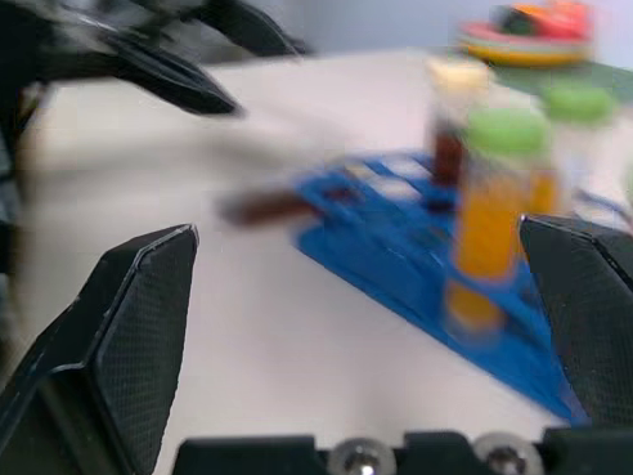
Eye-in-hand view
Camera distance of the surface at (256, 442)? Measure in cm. About 5.4 centimetres.
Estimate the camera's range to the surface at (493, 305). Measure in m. About 0.238 metres from the camera.
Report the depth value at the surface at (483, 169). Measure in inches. The camera is 8.5 inches from the surface at (483, 169).
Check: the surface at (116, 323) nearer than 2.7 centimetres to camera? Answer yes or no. no
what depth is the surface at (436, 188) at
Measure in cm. Depth: 31.6 centimetres.
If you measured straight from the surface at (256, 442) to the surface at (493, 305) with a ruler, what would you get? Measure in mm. Looks like 204 millimetres.
